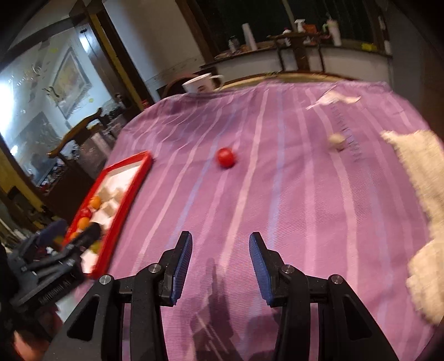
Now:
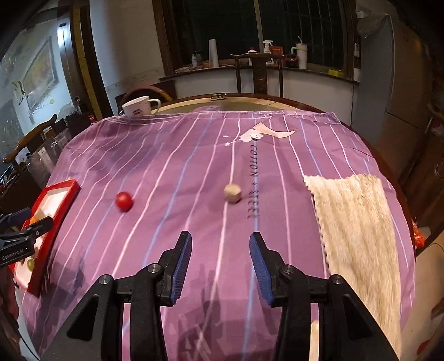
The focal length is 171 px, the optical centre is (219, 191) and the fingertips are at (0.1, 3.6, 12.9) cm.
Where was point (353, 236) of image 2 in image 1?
[430, 177]
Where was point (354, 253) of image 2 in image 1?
[434, 189]
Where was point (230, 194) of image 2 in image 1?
[336, 142]
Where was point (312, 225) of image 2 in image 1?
[401, 168]
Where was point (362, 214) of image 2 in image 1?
[431, 161]
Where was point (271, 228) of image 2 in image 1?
[376, 169]
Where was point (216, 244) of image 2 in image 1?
[338, 183]
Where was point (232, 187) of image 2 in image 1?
[337, 136]
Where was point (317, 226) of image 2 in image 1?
[403, 169]
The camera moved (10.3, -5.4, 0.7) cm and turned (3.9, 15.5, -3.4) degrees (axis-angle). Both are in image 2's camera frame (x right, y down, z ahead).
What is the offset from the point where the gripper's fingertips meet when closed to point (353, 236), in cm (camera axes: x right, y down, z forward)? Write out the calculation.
Same point in image 1: (430, 177)
Lens distortion: too large to triangulate
Depth by eye ~ 16.9 cm
Right of the camera ~ 17.7 cm
Down from the camera ~ 6.0 cm
From the fingertips = (right, down, depth) - fingertips = (17.7, 6.0, 16.9) - (0.1, 3.6, 12.9) = (17.6, 2.4, 4.0) cm
Would closing now pinch that exact spot? no
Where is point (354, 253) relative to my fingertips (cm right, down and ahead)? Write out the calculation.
Same point in image 1: (434, 189)
Lens distortion: too large to triangulate
Depth by eye ~ 15.1 cm
Right of the camera ~ 16.6 cm
Down from the camera ~ 7.6 cm
From the fingertips = (right, down, depth) - fingertips = (16.6, 7.6, 15.1) - (0.1, 3.6, 12.9) = (16.5, 4.0, 2.2) cm
Would closing now pinch that exact spot? no
